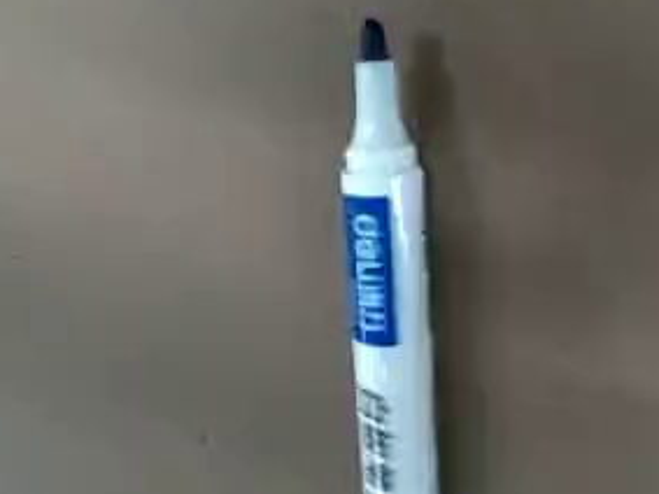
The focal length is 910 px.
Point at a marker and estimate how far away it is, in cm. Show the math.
Location: (390, 336)
Endpoints: (355, 357), (432, 353)
Size in pixels = sqrt((432 - 355)^2 + (357 - 353)^2) = 77 px
Physical size ≈ 1.4 cm
Depth = focal length * physical size / size in pixels = 910 * 1.4 / 77 = 16.5 cm
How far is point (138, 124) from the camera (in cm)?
18.7
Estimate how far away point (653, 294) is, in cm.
16.3
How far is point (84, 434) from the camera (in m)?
0.216
